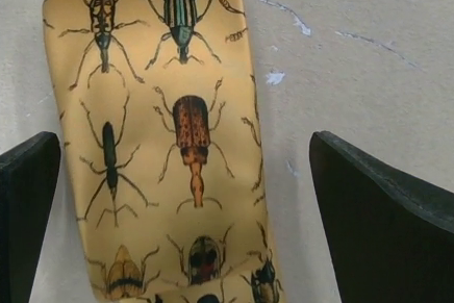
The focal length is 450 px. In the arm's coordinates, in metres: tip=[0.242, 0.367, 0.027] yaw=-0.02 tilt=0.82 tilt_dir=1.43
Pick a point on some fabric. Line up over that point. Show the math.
Fabric: pixel (148, 49)
Going straight down, the gripper lands at: (183, 140)
Error right in the picture ≈ -0.013 m
Error up in the picture ≈ 0.030 m
Picture right, in the arm's axes = (cos(yaw), sin(yaw)) = (cos(-0.02), sin(-0.02)) = (1.000, -0.020)
Picture up, in the arm's axes = (-sin(yaw), cos(yaw)) = (0.020, 1.000)
Move = error right × picture right + error up × picture up = -0.013 × (1.000, -0.020) + 0.030 × (0.020, 1.000) = (-0.012, 0.030) m
New position = tip + move = (0.242, 0.367) + (-0.012, 0.030) = (0.230, 0.397) m
Distance to move = √((-0.012)² + 0.030²) = 0.032 m
Lined up to begin with (within 0.02 m)? 0.032 ≥ 0.02, so no
